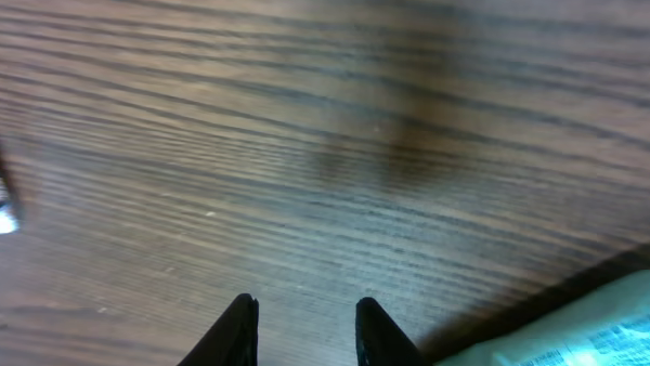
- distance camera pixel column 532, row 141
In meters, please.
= 0.102
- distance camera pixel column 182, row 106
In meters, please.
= 0.122
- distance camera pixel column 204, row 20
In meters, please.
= 0.109
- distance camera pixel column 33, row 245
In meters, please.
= 0.167
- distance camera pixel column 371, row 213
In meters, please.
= 0.122
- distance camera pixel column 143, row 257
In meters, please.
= 0.154
